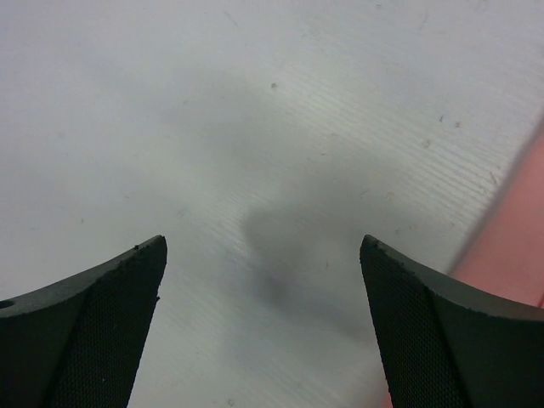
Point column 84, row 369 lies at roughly 8.8 cm from the camera.
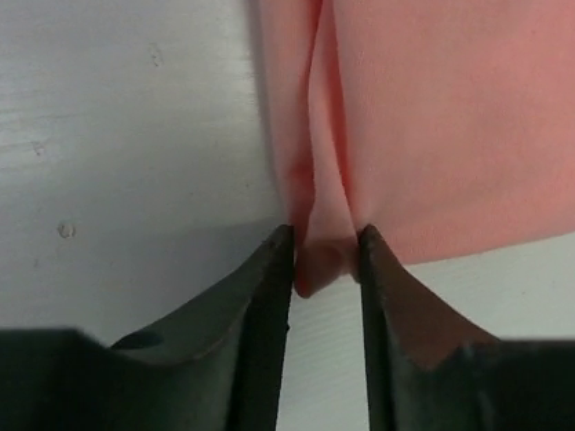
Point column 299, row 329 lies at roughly 16.9 cm from the camera.
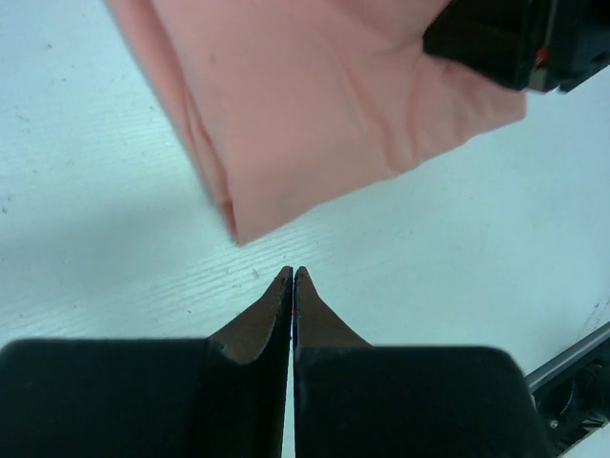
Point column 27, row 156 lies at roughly 19.4 cm from the camera.
